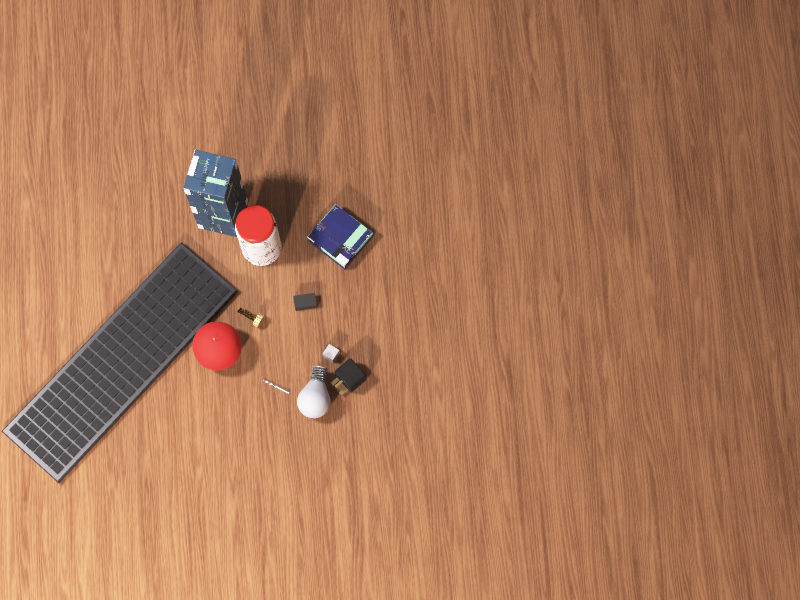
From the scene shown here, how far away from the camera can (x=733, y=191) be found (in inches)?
130.87

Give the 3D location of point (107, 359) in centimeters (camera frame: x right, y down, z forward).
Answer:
(-48.6, 9.9, 324.7)

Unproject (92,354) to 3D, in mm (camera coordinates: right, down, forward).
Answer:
(-511, 91, 3250)

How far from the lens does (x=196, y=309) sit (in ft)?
10.727

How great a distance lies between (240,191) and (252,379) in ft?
1.027

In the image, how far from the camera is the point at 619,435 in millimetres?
3212

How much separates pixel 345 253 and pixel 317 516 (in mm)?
443

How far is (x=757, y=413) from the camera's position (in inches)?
126.66

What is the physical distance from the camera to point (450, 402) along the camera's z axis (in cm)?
323.3

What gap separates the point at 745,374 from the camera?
3.236 metres

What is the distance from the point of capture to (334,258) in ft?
10.764

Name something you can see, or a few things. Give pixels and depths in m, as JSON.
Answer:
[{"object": "box", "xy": [340, 236], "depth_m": 3.289}, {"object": "jar", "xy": [258, 235], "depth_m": 3.177}]

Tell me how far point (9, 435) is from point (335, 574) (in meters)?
0.585

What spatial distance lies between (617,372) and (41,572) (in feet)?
3.273

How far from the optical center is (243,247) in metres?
3.229
